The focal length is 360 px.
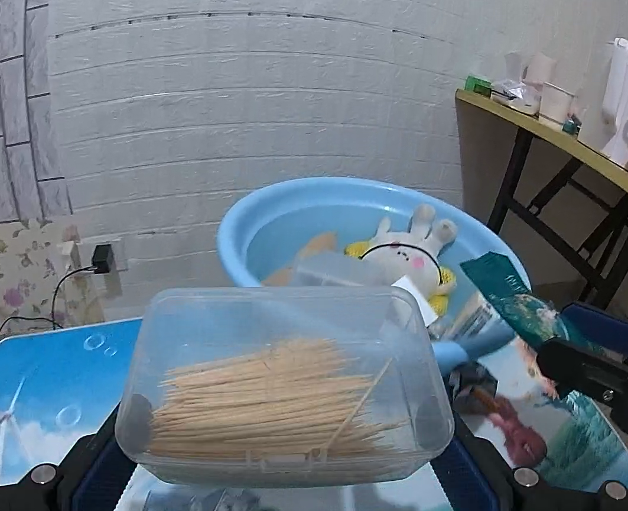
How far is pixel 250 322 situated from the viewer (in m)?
0.109

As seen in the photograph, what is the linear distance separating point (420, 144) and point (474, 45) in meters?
0.301

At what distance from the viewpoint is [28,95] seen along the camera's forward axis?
1.662 ft

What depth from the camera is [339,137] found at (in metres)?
0.777

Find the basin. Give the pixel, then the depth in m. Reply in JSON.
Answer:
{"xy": [251, 234], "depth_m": 0.308}

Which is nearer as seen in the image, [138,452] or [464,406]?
[138,452]

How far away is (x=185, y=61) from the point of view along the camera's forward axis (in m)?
0.594

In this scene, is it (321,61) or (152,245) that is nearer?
(321,61)

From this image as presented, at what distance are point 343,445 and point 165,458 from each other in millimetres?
46

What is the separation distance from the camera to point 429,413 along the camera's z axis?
3.57 inches

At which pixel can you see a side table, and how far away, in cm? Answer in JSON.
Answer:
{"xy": [576, 145], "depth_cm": 48.4}

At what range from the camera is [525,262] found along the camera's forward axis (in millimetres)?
1231

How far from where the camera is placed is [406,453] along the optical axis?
0.083 m

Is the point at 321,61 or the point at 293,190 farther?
the point at 321,61

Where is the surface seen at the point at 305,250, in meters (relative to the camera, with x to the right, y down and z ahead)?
(-0.008, -0.005, 0.349)

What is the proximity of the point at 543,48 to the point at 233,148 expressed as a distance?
895 millimetres

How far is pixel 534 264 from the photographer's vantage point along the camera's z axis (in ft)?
4.127

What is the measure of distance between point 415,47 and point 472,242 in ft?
1.897

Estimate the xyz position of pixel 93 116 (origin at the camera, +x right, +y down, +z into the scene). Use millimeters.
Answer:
(-427, -291, 589)
